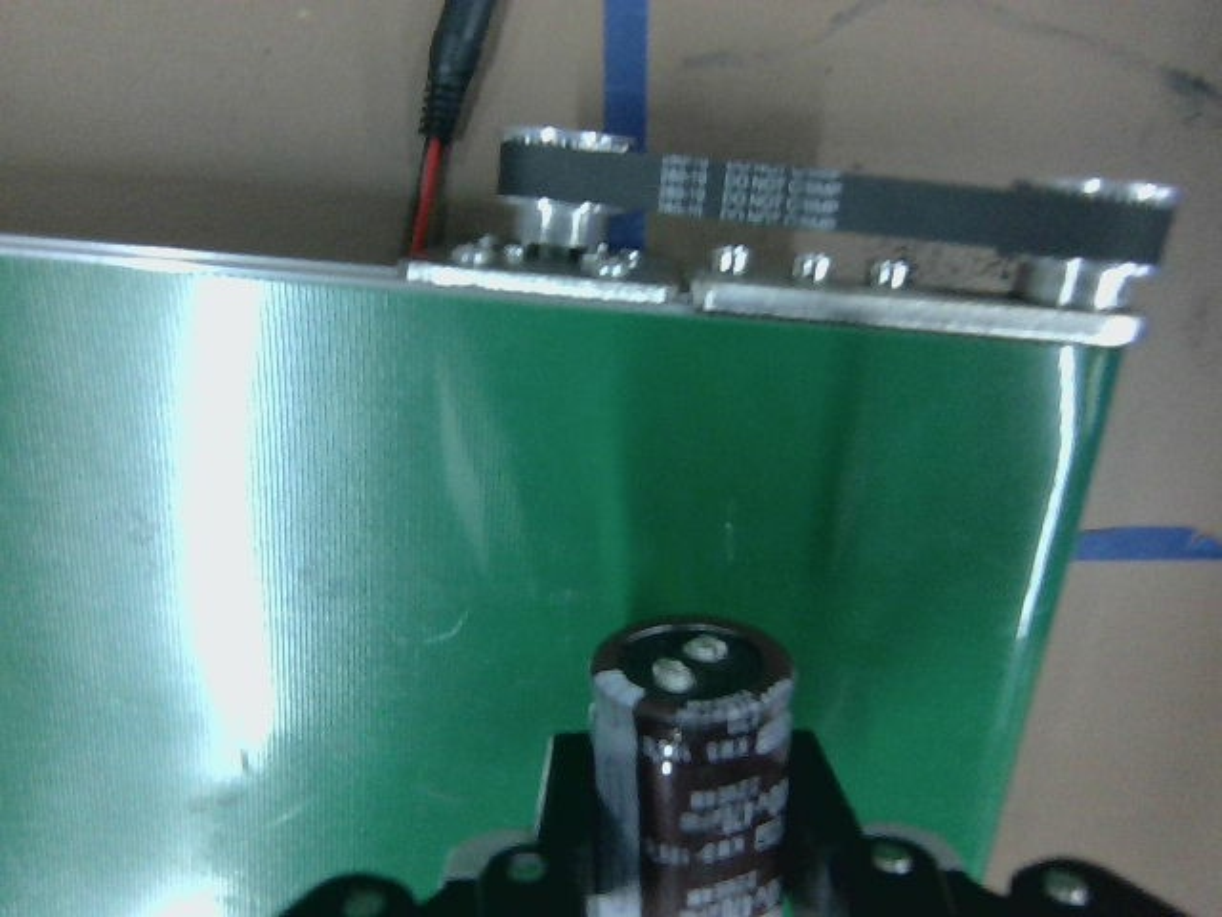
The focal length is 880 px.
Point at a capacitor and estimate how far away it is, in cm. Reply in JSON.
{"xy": [694, 721], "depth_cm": 11.8}
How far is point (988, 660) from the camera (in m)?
0.170
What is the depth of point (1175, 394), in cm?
22.8
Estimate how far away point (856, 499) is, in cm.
16.0
